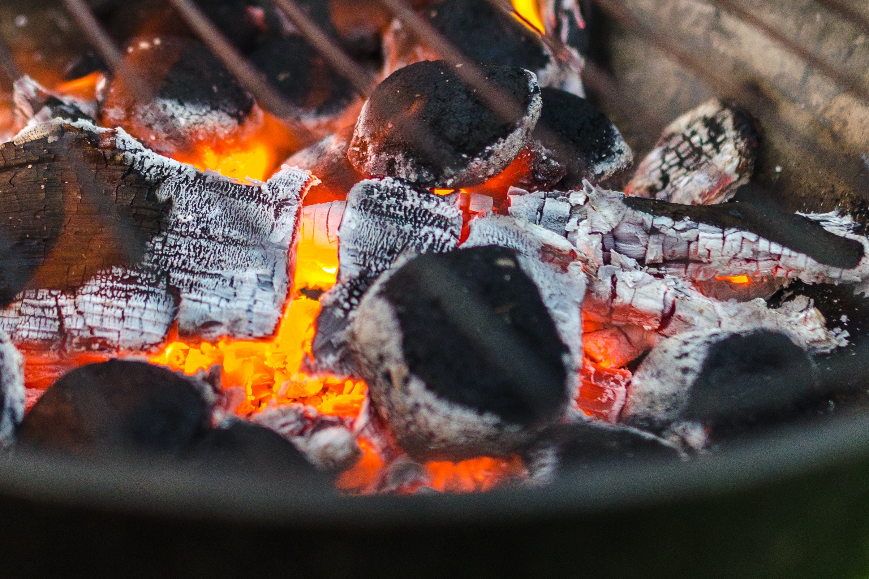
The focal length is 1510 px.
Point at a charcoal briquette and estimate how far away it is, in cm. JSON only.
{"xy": [460, 355], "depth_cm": 37.0}
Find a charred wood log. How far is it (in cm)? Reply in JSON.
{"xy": [48, 248], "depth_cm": 42.4}
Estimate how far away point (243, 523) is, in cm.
27.1
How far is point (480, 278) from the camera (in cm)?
38.0
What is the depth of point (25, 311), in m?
0.416
